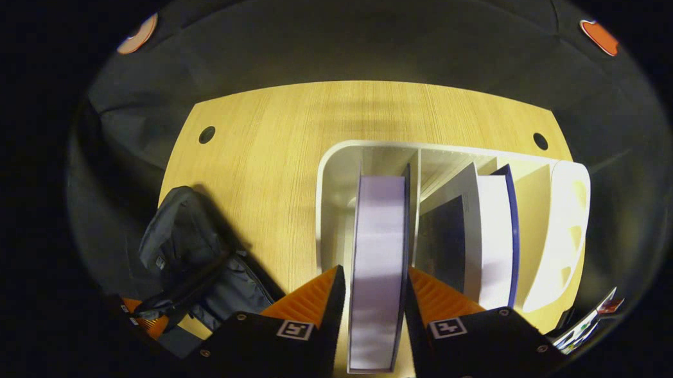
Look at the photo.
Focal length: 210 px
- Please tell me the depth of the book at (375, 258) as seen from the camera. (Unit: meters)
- 0.129 m.
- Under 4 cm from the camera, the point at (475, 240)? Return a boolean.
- False
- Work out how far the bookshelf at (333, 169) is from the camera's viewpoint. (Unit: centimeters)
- 19.2 cm.
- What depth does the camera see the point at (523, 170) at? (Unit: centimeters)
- 16.7 cm.
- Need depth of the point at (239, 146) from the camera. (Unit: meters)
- 0.425 m.
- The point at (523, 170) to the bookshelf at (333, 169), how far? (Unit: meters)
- 0.218 m.
